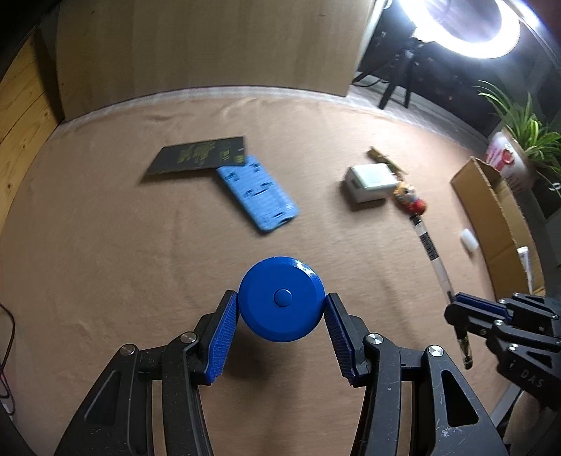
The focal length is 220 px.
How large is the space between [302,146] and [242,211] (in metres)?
0.11

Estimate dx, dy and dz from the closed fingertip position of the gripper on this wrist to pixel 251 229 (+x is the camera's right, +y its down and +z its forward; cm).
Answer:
(-2.3, -4.2, 3.8)

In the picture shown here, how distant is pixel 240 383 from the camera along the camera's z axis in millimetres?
116

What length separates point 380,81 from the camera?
410 mm

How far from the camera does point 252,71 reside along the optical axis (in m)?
0.27

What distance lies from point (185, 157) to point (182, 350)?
17.9cm

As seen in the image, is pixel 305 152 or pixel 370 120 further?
pixel 370 120

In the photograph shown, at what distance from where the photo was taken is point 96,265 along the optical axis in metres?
0.13

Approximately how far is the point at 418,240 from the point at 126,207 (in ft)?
0.95

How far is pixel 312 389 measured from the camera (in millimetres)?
121

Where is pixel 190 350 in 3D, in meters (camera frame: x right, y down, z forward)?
(-0.035, 0.043, 0.070)

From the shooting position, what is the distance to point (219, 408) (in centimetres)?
10.5

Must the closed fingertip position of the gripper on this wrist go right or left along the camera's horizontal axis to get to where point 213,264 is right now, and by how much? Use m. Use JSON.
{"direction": "left", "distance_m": 0.049}

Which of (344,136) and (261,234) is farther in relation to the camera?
(344,136)

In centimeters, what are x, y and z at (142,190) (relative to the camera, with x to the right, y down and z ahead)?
(-12.8, -4.4, 16.7)

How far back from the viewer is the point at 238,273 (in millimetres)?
151

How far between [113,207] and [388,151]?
0.34 m

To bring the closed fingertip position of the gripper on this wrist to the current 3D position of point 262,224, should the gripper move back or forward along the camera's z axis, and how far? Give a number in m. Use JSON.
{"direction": "forward", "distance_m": 0.037}

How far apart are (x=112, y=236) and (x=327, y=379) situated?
202mm

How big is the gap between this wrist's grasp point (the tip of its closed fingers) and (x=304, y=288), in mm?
20

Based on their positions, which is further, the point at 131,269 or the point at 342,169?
the point at 342,169

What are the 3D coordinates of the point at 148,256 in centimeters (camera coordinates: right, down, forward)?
(-10.2, 1.3, 14.3)

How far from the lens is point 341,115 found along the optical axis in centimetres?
28.3

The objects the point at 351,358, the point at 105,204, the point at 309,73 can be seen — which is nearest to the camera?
the point at 351,358

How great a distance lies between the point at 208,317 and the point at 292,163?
0.560ft

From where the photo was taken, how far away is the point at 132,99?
0.794ft

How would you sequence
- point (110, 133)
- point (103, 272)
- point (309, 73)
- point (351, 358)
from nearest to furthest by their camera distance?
point (351, 358) < point (103, 272) < point (110, 133) < point (309, 73)
